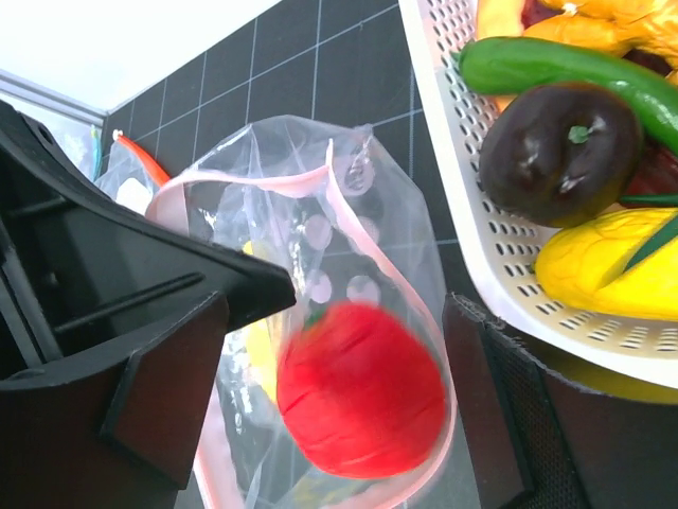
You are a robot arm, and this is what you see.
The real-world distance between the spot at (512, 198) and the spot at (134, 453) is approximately 169 mm.
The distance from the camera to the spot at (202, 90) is 541 mm.
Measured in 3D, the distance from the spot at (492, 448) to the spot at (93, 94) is 850 mm.
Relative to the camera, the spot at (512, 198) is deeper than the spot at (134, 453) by 101 mm.
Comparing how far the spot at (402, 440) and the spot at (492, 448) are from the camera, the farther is the spot at (402, 440).
